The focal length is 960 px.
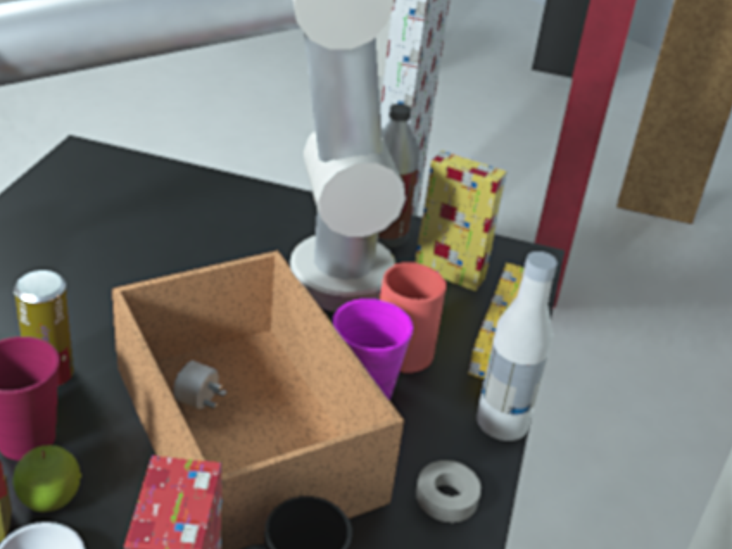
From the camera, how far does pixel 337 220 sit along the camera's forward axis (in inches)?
46.20

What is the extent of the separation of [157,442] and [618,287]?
6.491 ft

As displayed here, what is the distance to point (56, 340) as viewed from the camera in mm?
1057

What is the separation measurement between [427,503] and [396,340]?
0.198m

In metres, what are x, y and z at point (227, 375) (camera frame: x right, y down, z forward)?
(-0.164, 0.119, 1.138)

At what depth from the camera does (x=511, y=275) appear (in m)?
1.288

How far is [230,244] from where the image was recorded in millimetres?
1353

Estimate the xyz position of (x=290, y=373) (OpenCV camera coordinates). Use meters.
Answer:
(-0.090, 0.118, 1.151)

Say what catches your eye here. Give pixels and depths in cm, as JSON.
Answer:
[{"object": "mug", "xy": [416, 311], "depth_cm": 112.1}, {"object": "cup", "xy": [19, 410], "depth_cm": 95.7}, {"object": "charger", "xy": [197, 385], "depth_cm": 106.6}]

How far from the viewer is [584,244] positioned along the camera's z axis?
291.4 centimetres

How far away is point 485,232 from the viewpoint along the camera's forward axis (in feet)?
4.144

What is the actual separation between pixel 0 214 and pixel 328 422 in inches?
23.72

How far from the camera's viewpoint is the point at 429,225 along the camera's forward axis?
1.300 m

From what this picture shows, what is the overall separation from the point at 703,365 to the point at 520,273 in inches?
55.58

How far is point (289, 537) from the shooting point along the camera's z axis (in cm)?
93.4
